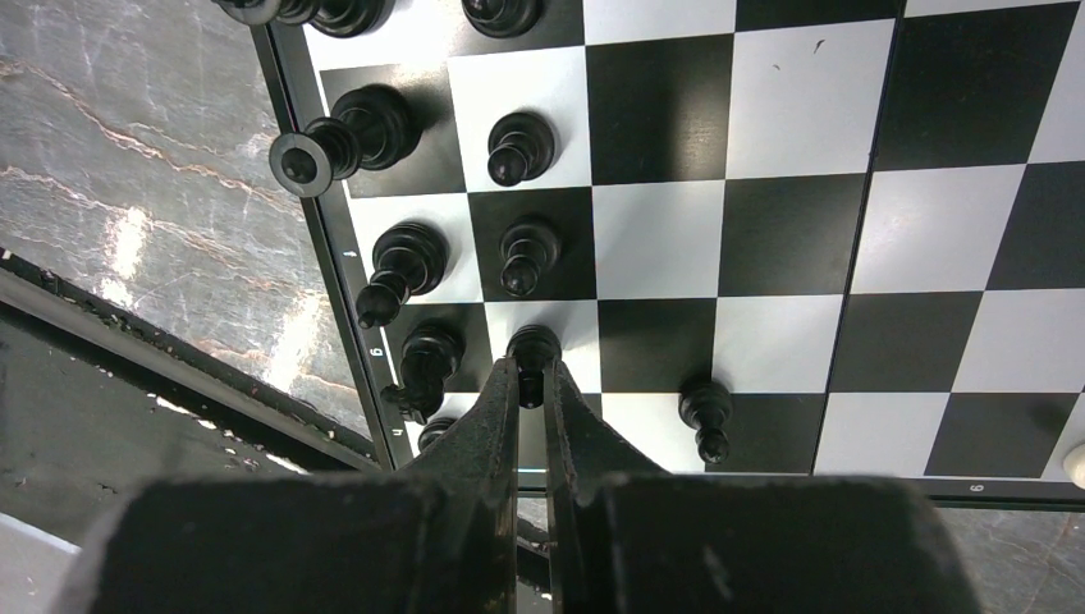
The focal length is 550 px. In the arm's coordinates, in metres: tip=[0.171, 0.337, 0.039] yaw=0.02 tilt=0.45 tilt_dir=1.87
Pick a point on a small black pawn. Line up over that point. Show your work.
Small black pawn: pixel (532, 346)
Where the gripper would land: (538, 349)
Gap right in the picture ≈ -0.002 m
Gap up in the picture ≈ 0.003 m
Picture right, in the arm's axes = (cos(yaw), sin(yaw)) = (cos(0.02), sin(0.02)) = (1.000, 0.020)
Picture up, in the arm's axes = (-sin(yaw), cos(yaw)) = (-0.020, 1.000)
Move = gap right × picture right + gap up × picture up = -0.002 × (1.000, 0.020) + 0.003 × (-0.020, 1.000) = (-0.002, 0.003) m
Target = tip + move = (0.171, 0.337) + (-0.002, 0.003) = (0.169, 0.340) m
Length of the move = √((-0.002)² + 0.003²) = 0.004 m
Lined up already (within 0.02 m)? 0.004 < 0.02, so yes
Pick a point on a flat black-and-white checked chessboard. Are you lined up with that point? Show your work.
Flat black-and-white checked chessboard: pixel (793, 243)
Where the gripper would land: (538, 349)
Gap right in the picture ≈ 0.064 m
Gap up in the picture ≈ 0.035 m
Picture right, in the arm's axes = (cos(yaw), sin(yaw)) = (cos(0.02), sin(0.02)) = (1.000, 0.020)
Picture up, in the arm's axes = (-sin(yaw), cos(yaw)) = (-0.020, 1.000)
Move = gap right × picture right + gap up × picture up = 0.064 × (1.000, 0.020) + 0.035 × (-0.020, 1.000) = (0.063, 0.036) m
Target = tip + move = (0.171, 0.337) + (0.063, 0.036) = (0.234, 0.373) m
Length of the move = √(0.063² + 0.036²) = 0.073 m
Lined up (within 0.02 m)? 0.073 ≥ 0.02, so no
